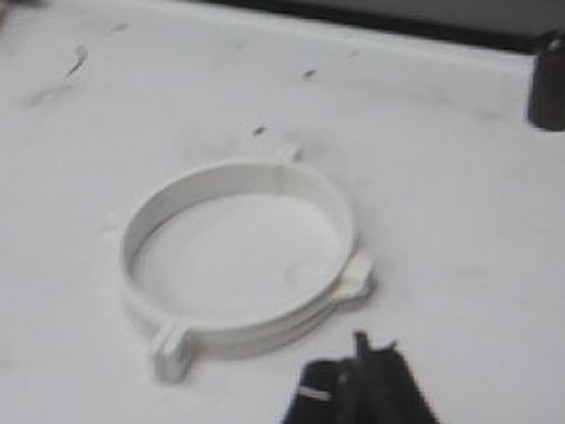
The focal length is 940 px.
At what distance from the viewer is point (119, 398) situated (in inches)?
16.86

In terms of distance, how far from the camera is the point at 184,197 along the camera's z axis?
1.677 feet

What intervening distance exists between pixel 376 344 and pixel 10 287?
18.6 centimetres

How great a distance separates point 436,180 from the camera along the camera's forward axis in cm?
51.8

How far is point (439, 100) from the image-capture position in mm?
570

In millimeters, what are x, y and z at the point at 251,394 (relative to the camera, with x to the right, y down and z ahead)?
(-14, 81, 424)

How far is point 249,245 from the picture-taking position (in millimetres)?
493

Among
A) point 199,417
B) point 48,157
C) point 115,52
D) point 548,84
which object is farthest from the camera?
point 115,52

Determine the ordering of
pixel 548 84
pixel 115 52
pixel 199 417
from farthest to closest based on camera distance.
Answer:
pixel 115 52, pixel 548 84, pixel 199 417

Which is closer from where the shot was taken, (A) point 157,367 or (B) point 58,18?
(A) point 157,367

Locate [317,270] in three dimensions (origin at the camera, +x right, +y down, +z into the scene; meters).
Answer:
(0.018, 0.029, 0.477)

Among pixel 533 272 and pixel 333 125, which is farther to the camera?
pixel 333 125

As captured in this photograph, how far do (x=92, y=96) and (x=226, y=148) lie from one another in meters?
0.104

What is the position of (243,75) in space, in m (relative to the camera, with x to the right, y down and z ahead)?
(-0.025, -0.088, 0.603)

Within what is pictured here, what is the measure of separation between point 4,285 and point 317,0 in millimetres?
288

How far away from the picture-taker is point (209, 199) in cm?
52.0

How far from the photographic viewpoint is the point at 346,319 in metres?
0.452

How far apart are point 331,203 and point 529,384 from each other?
0.461ft

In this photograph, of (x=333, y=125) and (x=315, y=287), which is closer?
(x=315, y=287)

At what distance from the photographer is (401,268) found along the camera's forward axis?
473 mm

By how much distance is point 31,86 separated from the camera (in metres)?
0.611

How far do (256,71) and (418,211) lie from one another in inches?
6.48

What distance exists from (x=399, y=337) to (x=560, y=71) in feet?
0.606
